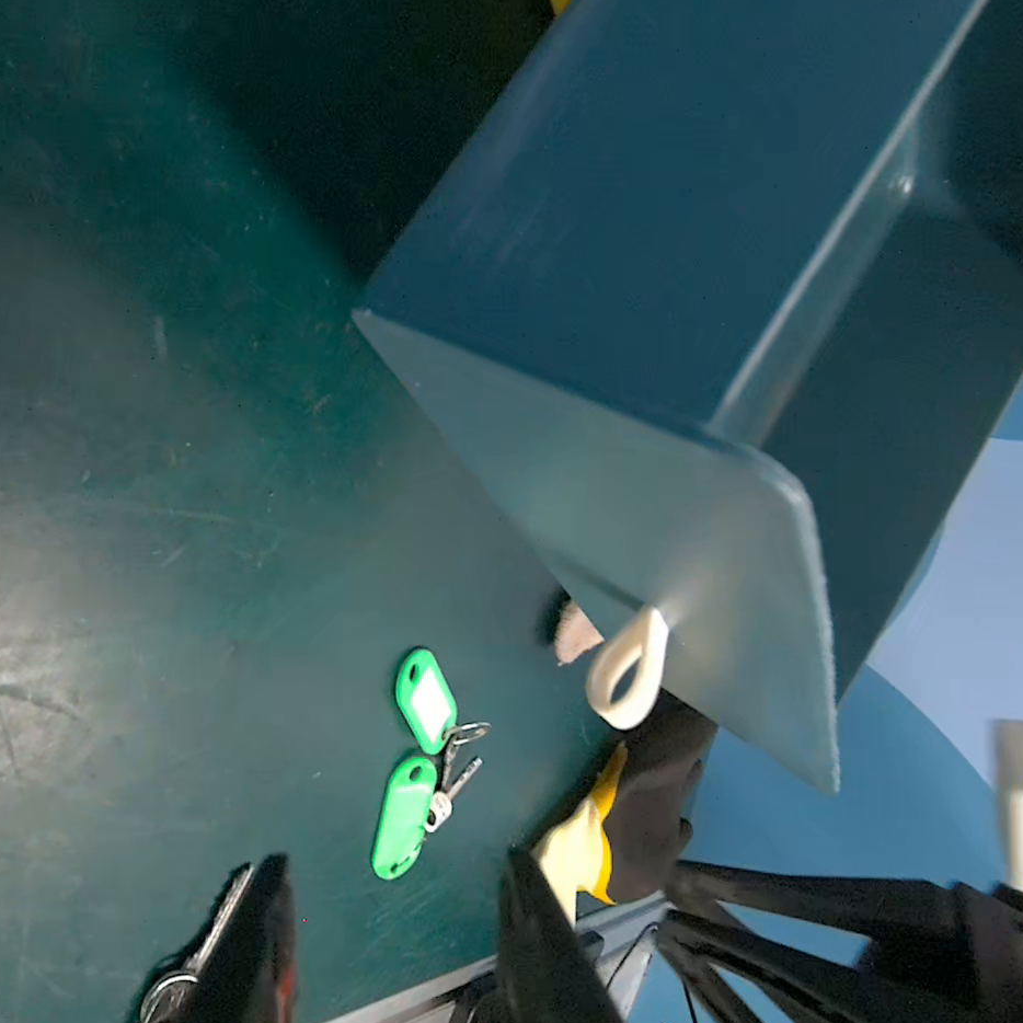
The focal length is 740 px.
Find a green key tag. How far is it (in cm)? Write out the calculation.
Position in the image: (402, 825)
Edge pixels: (392, 879), (417, 755)
Apparent span = √((417 - 392)² + (879 - 755)²) = 126 px
Real span ≈ 5.2 cm
Depth = focal length × real span / apparent span = 740 × 5.2 / 126 = 30.5 cm
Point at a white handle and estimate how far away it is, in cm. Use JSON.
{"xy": [635, 652], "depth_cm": 15.3}
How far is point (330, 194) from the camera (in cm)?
18.4
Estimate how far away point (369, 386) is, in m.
0.213
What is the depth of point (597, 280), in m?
0.094
